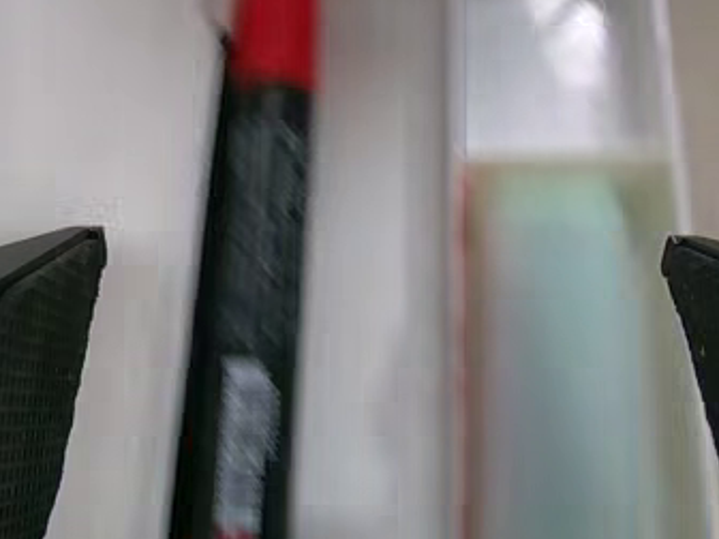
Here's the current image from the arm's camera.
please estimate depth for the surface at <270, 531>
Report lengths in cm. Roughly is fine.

About 15 centimetres.

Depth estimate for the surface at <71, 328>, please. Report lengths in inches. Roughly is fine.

About 4 inches.

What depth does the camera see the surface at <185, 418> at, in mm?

About 153 millimetres.

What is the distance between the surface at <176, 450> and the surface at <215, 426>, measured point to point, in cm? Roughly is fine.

About 1 centimetre.

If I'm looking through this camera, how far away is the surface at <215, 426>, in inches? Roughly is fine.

About 6 inches.

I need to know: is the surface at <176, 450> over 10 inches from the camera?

No.

